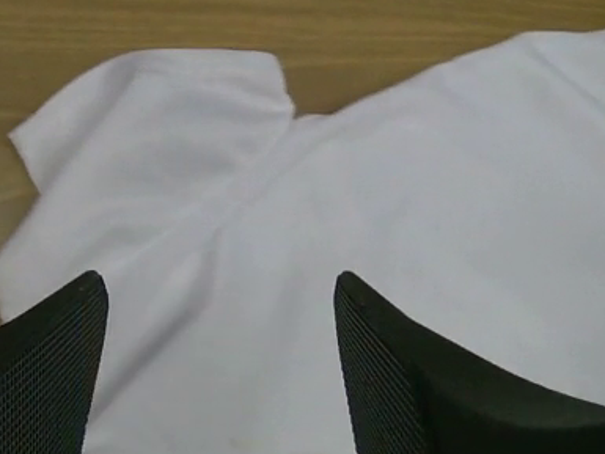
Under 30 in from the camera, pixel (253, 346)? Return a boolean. True
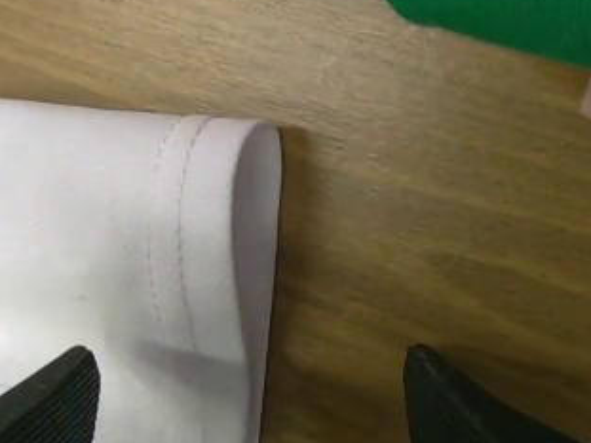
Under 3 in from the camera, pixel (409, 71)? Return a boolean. False
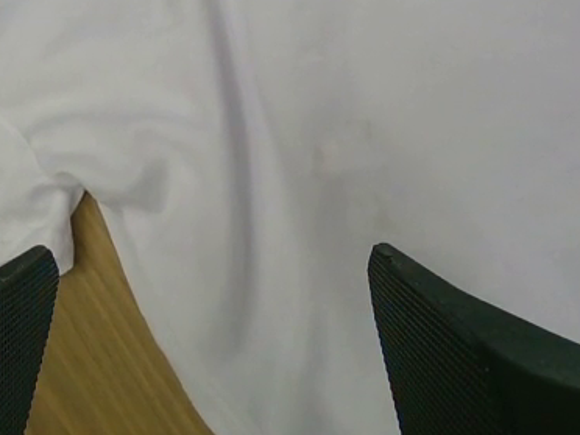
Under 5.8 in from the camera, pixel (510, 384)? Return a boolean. True
